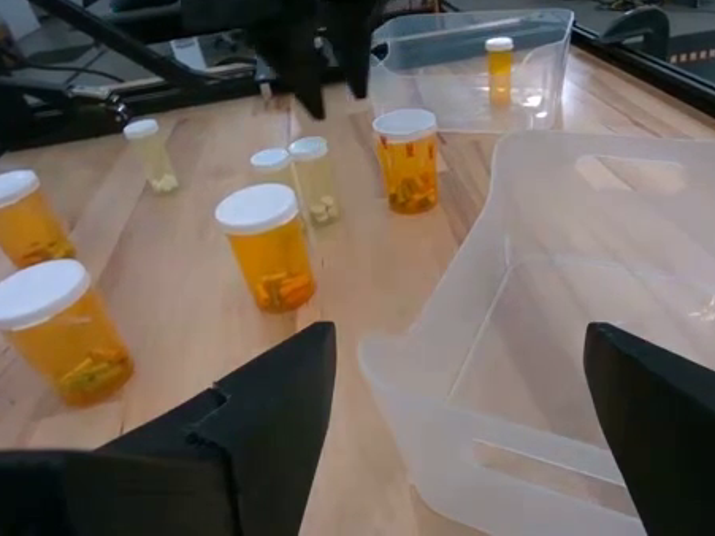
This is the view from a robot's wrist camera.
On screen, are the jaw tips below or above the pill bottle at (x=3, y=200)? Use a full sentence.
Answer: The jaw tips appear below the pill bottle at (x=3, y=200) in the camera image.
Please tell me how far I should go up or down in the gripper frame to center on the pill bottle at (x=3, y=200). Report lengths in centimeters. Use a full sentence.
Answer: In the gripper's frame, the vertical correction needed to align with the pill bottle at (x=3, y=200) is 3.0 cm down.
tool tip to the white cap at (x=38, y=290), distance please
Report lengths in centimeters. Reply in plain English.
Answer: Straight-line range from the fingertips to the white cap at (x=38, y=290): 22.6 cm.
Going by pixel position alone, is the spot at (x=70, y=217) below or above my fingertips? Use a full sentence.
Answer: The spot at (x=70, y=217) appears above the fingertips in the image.
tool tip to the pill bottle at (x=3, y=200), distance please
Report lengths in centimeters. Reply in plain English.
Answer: Straight-line range from the fingertips to the pill bottle at (x=3, y=200): 36.6 cm.
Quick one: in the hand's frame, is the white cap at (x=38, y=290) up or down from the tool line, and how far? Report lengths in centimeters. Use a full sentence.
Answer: The gripper's vertical error to the white cap at (x=38, y=290), expressed in its own frame, is 4.4 cm down.
